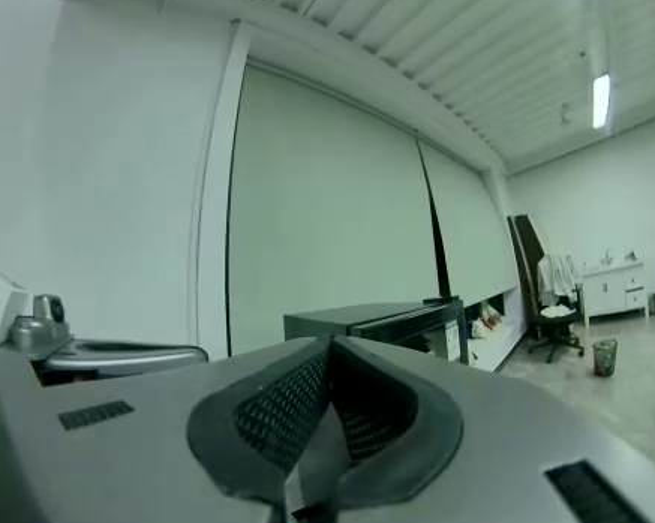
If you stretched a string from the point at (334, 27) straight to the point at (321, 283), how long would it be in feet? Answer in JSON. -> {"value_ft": 6.1}
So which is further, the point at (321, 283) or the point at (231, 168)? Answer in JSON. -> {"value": "point at (321, 283)"}
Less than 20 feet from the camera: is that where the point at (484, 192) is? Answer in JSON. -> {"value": true}
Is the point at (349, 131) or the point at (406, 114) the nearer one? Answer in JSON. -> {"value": "point at (349, 131)"}
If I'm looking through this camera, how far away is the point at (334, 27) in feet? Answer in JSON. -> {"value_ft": 3.8}
